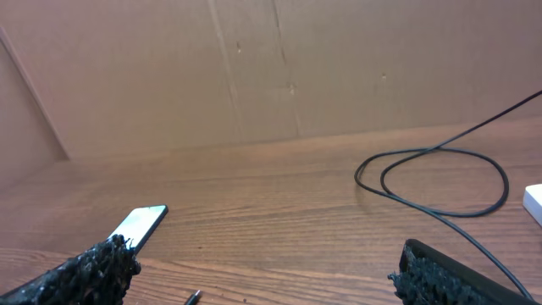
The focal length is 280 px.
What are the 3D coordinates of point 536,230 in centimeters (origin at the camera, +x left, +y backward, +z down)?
(-28.1, -28.6, 8.2)

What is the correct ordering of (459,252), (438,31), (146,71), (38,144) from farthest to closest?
(38,144) → (146,71) → (438,31) → (459,252)

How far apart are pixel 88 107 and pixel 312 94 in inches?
26.01

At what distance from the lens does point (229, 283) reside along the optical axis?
0.321 m

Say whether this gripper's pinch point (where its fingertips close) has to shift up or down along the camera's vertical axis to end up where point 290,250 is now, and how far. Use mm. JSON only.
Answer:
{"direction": "down", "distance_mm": 89}

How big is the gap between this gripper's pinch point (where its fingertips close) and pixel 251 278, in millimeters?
253

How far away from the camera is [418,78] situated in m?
0.528

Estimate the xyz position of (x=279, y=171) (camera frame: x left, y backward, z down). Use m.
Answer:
(-0.020, -0.532, 0.039)

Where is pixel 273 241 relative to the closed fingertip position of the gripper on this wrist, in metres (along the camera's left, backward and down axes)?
(-0.006, -0.270, 0.085)

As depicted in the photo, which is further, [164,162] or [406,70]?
[164,162]

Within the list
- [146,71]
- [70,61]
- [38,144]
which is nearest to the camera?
[146,71]

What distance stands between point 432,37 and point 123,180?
740mm

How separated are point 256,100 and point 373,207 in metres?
0.375

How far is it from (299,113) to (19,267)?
59.0cm

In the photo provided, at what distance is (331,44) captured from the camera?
54.5cm

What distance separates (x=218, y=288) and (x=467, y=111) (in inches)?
21.57

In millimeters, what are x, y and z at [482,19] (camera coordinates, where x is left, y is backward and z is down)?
(-361, -460, -224)

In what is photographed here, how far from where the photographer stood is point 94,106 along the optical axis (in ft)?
2.611

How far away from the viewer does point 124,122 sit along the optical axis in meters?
0.791

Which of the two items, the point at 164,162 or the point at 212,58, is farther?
the point at 164,162

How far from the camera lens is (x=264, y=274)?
1.046 feet

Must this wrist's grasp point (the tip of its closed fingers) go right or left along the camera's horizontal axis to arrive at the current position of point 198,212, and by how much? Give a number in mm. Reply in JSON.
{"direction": "left", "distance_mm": 121}

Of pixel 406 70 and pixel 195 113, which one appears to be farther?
pixel 195 113

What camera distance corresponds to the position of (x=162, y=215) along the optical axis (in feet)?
1.570

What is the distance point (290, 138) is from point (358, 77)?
0.207 metres

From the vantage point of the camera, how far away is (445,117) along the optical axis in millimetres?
546

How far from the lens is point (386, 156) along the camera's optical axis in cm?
48.6
